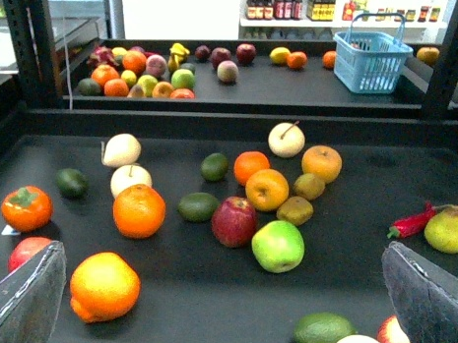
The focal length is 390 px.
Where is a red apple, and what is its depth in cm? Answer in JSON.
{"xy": [233, 219], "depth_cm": 67.6}
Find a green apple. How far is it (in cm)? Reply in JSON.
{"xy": [278, 243], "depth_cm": 62.3}
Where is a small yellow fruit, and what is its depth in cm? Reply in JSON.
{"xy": [280, 54], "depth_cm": 173.8}
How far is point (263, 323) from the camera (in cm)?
57.0
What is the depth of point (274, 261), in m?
0.622
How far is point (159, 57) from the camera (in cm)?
156.3
